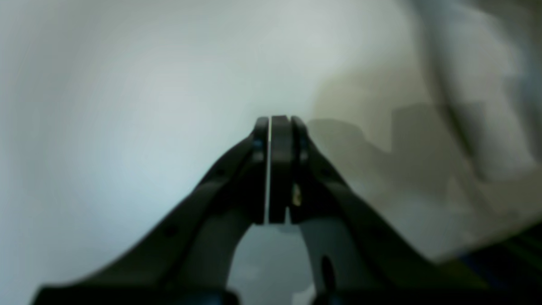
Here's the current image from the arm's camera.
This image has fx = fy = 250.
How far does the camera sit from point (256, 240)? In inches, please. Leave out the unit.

6.7

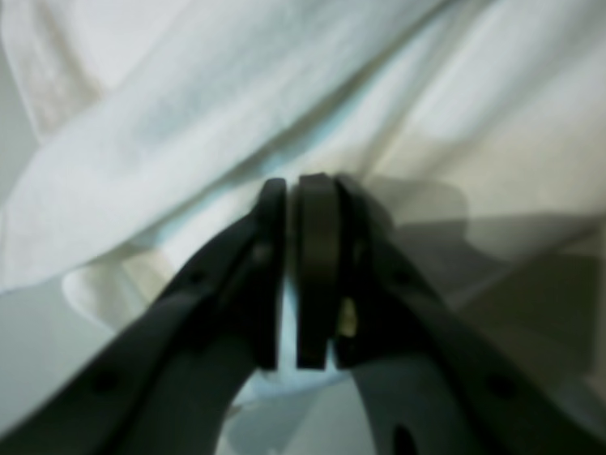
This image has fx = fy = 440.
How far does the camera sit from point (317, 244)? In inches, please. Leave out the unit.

3.5

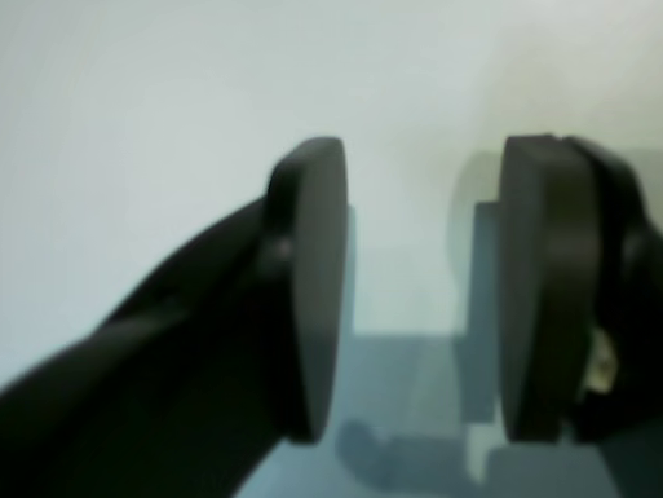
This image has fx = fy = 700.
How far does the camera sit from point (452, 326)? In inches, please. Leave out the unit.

5.9

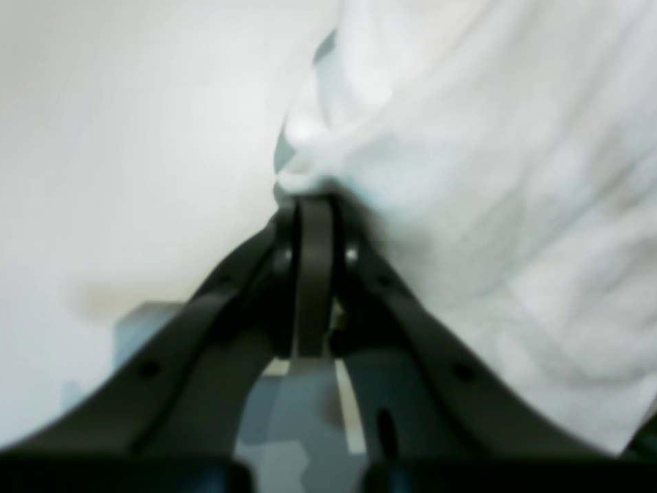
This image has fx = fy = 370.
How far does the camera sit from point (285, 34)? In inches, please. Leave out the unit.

4.2

